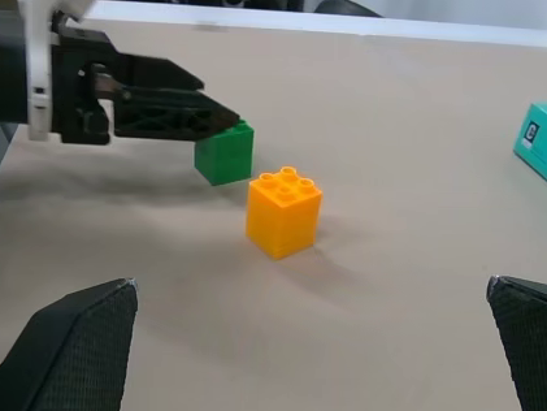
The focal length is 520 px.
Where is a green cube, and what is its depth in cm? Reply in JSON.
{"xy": [224, 154], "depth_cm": 33.5}
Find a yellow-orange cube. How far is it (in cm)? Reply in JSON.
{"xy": [285, 199], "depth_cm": 26.8}
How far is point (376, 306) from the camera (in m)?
0.270
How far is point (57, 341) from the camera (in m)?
0.069
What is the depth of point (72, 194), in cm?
32.0
